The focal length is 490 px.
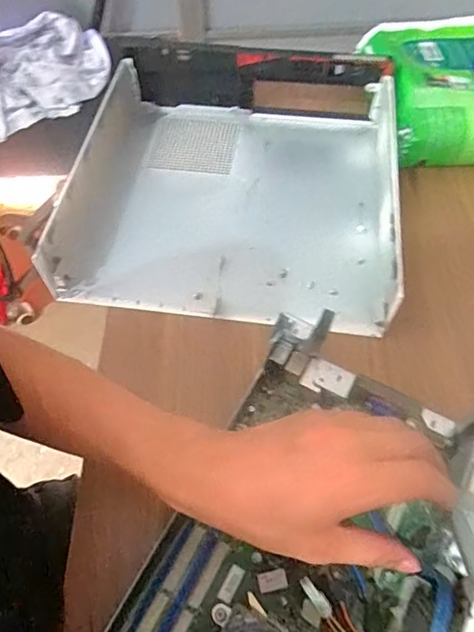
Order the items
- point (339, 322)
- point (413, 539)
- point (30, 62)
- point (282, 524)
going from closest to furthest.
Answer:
point (282, 524) < point (413, 539) < point (339, 322) < point (30, 62)

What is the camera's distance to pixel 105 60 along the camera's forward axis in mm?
1091

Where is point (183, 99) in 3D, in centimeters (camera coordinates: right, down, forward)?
(-7.0, -28.3, 62.8)

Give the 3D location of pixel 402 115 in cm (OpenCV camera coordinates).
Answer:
(18.6, -22.5, 54.5)

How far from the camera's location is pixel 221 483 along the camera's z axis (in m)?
0.27

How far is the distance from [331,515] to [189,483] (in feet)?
0.26

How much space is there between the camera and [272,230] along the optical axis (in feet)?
1.75

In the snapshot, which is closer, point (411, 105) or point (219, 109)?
point (411, 105)

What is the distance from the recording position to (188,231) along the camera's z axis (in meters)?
0.53

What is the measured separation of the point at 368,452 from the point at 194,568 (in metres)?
0.18

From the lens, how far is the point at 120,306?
0.48 m

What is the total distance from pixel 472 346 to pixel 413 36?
440mm

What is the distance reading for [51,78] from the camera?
0.97 m

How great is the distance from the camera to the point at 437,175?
567 mm

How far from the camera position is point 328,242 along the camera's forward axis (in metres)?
0.53

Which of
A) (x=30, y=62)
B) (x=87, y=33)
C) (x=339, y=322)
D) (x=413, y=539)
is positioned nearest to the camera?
(x=413, y=539)

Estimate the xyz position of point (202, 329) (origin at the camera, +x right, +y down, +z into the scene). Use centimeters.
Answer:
(-3.3, 1.3, 46.9)

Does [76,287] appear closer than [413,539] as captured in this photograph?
No

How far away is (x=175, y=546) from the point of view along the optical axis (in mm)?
356

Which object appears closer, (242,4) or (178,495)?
(178,495)

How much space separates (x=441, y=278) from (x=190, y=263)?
25.3cm

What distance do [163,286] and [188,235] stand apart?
0.07m

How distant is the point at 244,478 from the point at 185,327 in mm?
228
